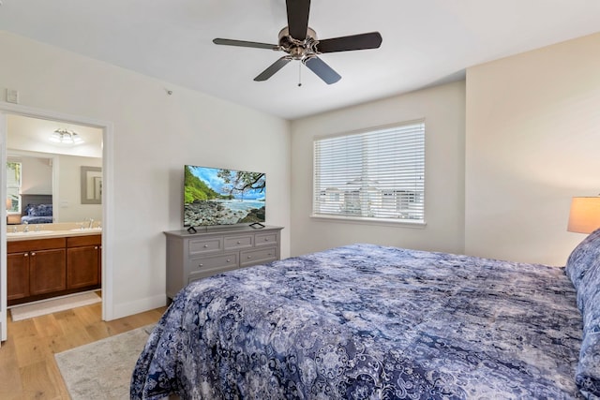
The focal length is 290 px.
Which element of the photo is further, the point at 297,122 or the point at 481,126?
the point at 297,122

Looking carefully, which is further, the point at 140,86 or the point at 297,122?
the point at 297,122

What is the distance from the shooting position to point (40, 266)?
3.42 m

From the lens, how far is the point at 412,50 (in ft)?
8.74

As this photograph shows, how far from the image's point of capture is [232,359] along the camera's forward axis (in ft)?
4.10

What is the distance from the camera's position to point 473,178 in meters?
3.03

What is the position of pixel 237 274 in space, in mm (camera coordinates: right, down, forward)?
(-378, 454, 1753)

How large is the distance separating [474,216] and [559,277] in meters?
1.29

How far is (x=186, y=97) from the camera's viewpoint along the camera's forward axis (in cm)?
362

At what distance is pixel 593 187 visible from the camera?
2451mm

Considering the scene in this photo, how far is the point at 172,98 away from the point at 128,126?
0.63 metres

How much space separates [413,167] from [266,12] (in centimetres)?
254

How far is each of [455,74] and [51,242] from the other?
200 inches

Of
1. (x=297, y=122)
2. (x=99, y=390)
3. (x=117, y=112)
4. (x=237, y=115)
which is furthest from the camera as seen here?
(x=297, y=122)

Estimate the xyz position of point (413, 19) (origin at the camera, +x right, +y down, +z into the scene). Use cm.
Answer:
(88, -139, 222)

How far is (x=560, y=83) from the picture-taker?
102 inches

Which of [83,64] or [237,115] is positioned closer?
[83,64]

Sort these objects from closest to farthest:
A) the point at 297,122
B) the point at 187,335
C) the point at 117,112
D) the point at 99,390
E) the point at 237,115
the point at 187,335
the point at 99,390
the point at 117,112
the point at 237,115
the point at 297,122

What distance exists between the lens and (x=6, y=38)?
2465mm

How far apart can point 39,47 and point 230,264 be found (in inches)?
111

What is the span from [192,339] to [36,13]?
2.69 meters

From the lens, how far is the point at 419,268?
6.65 ft

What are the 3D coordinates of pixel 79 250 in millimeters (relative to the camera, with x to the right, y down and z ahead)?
(-2831, 649, 3709)
